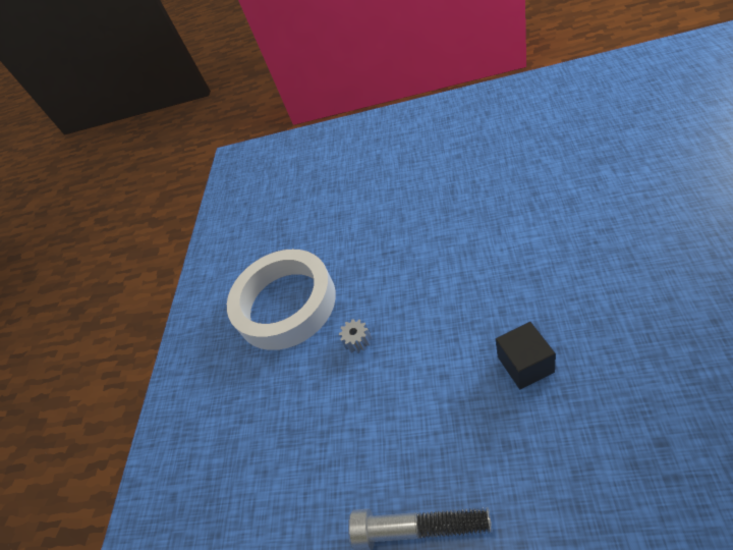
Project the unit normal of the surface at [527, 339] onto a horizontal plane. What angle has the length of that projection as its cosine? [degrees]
90

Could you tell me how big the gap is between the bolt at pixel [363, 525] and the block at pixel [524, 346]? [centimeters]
9.1

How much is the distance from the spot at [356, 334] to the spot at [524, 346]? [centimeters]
14.0

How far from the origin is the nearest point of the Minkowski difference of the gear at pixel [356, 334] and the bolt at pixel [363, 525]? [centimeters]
13.1

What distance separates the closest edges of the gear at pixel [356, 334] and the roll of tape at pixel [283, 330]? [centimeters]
2.8

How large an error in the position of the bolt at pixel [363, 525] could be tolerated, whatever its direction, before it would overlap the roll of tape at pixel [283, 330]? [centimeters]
16.2

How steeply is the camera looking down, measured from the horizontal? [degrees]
48

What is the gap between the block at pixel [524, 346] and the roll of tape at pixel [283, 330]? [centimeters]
15.9

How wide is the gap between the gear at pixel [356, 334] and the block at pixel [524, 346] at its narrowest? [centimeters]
10.9

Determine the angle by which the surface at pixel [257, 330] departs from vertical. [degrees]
88

